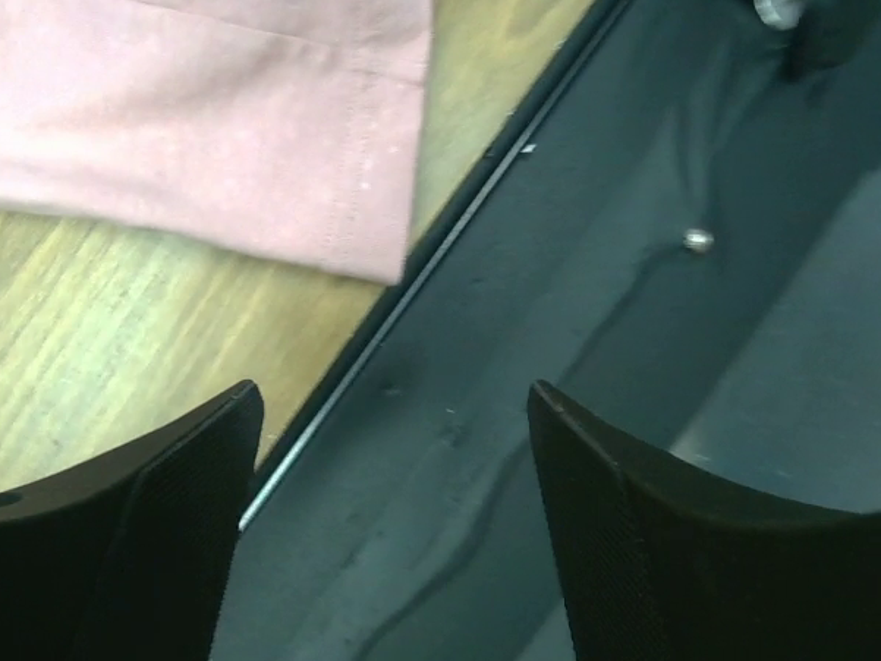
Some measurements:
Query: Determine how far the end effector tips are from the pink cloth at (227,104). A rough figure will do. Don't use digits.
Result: five inches
